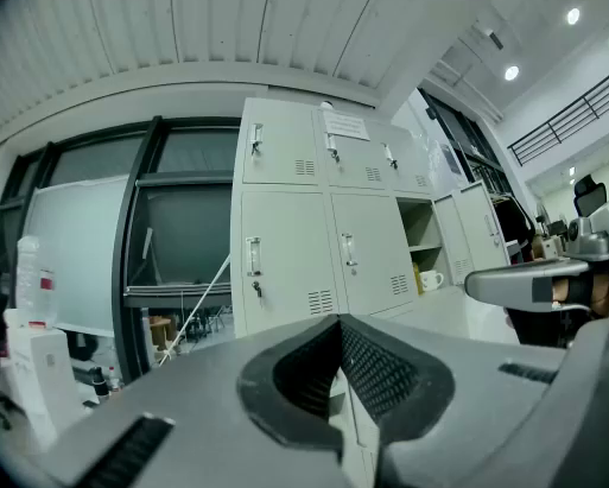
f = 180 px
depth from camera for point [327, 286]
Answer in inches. approximately 20.6 inches
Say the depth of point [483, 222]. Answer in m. approximately 0.531 meters
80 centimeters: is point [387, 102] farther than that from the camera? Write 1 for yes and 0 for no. 1
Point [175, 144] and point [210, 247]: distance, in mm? approximately 1110 millimeters
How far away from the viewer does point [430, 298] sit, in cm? approximately 58.4 centimeters
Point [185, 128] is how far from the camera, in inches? approximately 56.3 inches
